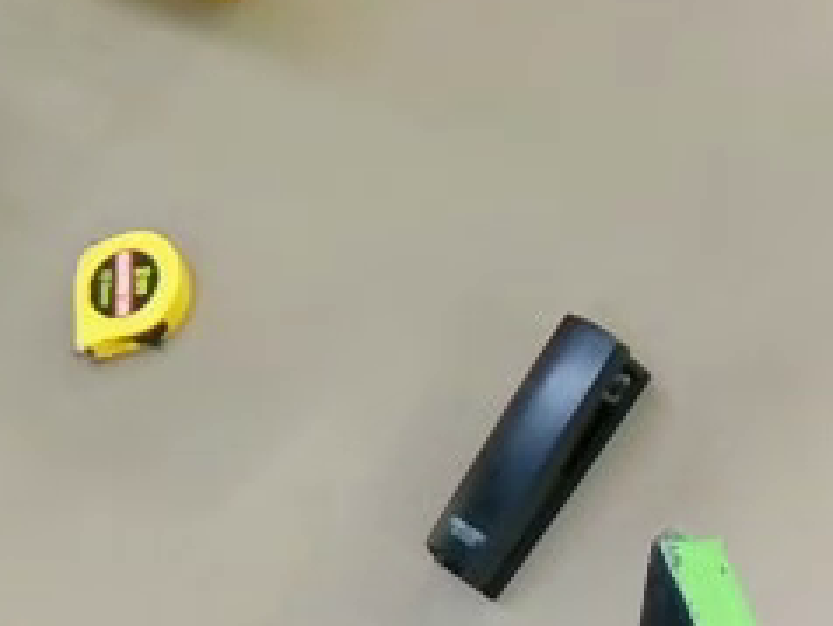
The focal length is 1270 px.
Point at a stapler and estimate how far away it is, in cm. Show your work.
Position in the image: (537, 452)
Edge pixels: (455, 576), (614, 338)
Size in the image = √((614 - 455)² + (576 - 338)²) = 286 px
Physical size ≈ 11.4 cm
Depth = focal length · physical size / size in the image = 1270 · 11.4 / 286 = 50.6 cm
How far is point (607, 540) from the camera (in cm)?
50.2
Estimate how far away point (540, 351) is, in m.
0.506
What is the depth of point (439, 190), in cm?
62.0
